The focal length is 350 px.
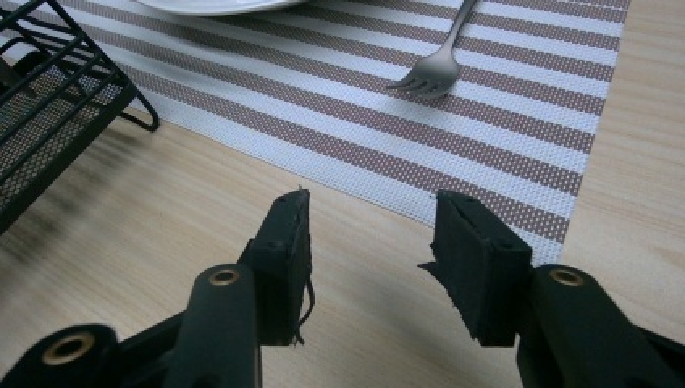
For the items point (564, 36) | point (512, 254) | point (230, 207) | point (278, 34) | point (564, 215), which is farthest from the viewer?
point (278, 34)

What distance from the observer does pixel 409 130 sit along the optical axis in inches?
6.60

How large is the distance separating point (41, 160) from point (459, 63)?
20.4 cm

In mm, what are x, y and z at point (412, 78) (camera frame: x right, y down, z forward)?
(35, -57, 175)

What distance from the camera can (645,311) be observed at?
117 mm

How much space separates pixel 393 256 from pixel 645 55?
0.527 feet

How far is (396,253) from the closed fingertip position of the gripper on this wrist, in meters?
0.034

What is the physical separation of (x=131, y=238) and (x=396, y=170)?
125 mm

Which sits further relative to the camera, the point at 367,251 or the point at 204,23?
the point at 204,23

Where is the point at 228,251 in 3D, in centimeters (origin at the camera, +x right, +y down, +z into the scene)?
(-4.8, 2.5, 15.0)

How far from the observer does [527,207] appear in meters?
0.140

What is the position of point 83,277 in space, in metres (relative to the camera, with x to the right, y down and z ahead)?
(-0.114, 0.037, 0.154)

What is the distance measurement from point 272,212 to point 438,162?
9.3cm

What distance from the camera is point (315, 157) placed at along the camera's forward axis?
0.168 metres

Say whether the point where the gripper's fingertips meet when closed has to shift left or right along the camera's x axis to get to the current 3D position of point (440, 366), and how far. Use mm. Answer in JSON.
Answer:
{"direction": "right", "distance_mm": 24}

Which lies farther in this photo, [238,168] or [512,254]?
[238,168]

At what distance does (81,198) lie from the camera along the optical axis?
6.95 inches

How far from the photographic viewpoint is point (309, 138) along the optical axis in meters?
0.174

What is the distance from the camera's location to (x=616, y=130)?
0.500 feet

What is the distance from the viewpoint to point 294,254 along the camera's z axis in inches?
2.96

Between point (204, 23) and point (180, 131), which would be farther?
point (204, 23)

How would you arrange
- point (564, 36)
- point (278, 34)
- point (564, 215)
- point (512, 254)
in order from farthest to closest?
point (278, 34)
point (564, 36)
point (564, 215)
point (512, 254)

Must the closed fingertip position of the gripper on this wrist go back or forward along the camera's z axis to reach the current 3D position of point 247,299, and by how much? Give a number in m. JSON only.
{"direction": "back", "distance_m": 0.049}

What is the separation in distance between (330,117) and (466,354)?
0.398 feet

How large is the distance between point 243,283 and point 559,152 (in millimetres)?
144

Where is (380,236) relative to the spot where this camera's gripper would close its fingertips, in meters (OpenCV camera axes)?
(0.007, 0.011, 0.031)

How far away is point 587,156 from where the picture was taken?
14.8 centimetres
